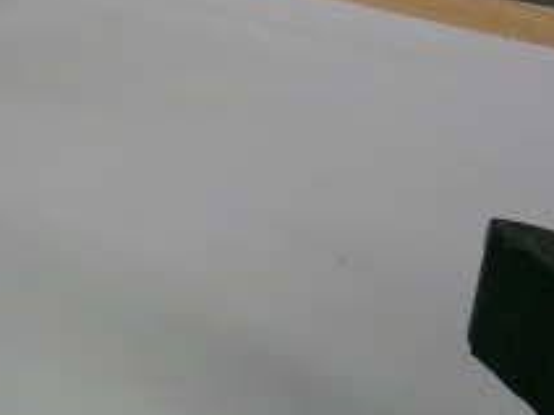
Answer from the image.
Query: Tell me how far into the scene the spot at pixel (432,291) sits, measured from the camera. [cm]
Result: 25.1 centimeters.
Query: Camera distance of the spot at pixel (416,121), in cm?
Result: 32.9 centimeters.
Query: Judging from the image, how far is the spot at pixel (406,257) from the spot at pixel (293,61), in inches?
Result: 6.4 inches.
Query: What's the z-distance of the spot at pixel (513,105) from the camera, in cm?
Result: 34.1 centimeters.
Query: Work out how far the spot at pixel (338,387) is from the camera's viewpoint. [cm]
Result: 21.8 centimeters.
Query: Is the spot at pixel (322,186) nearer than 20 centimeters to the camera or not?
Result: No.
